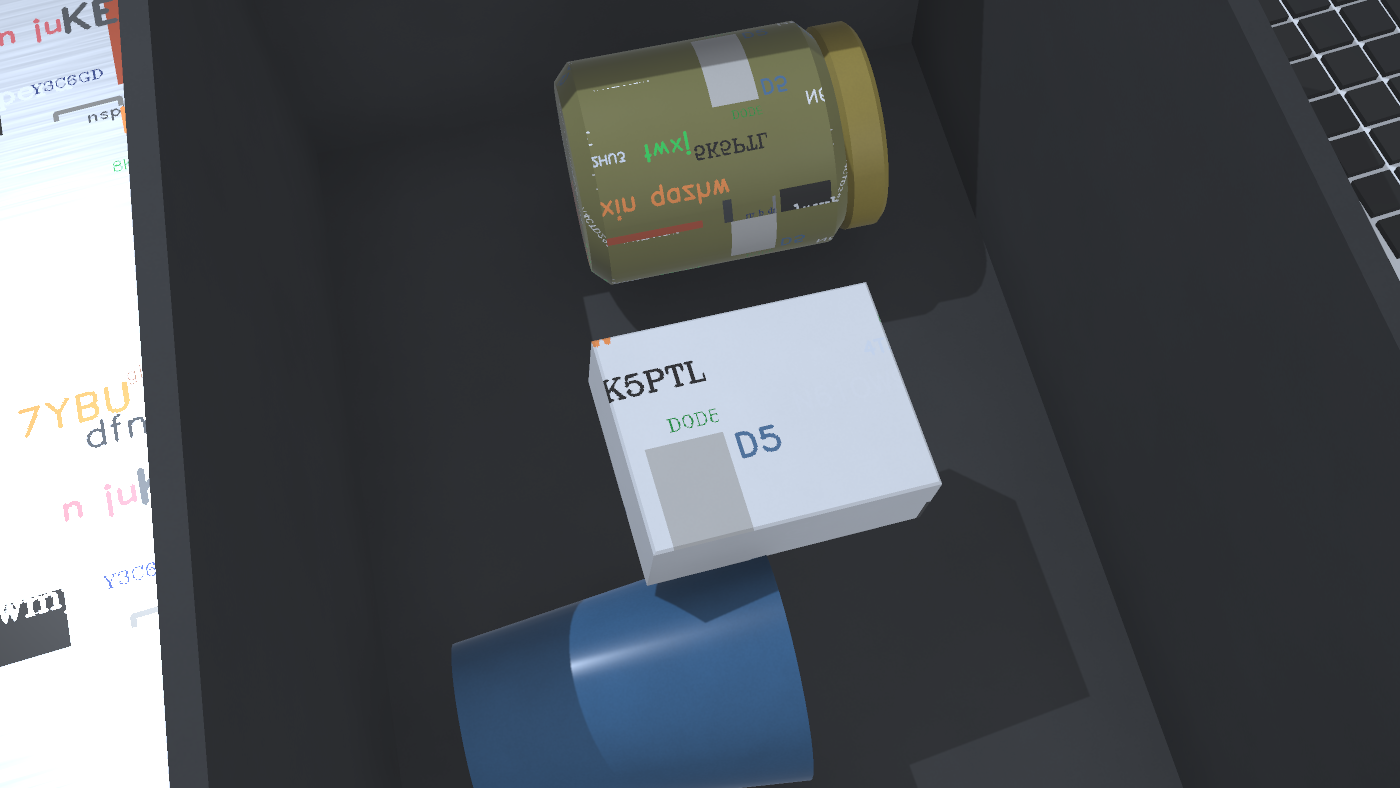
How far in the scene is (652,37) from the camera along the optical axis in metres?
0.58

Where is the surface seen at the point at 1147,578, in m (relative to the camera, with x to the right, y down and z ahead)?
(0.142, 0.059, 0.474)

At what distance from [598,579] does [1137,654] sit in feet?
0.60

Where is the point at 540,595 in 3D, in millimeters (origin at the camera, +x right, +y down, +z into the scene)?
(-55, 69, 512)

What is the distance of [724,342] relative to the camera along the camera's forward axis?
0.45 metres

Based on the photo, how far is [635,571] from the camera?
1.691ft

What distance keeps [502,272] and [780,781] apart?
22.6 centimetres

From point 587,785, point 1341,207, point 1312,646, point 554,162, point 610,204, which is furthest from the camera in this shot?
point 554,162

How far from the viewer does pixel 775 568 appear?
51.5 centimetres

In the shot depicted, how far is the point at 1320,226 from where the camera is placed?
327 millimetres

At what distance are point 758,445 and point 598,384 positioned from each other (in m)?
0.05

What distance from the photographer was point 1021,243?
530 mm

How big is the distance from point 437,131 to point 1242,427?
0.34 meters

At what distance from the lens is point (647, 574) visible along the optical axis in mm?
436

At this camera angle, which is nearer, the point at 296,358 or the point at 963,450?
the point at 296,358

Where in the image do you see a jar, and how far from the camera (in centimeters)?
(722, 147), 50.4 centimeters

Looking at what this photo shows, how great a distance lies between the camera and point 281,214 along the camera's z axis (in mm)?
478

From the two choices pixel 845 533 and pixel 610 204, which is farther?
pixel 610 204

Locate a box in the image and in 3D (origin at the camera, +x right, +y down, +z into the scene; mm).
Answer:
[759, 431], at (17, 11, 434)
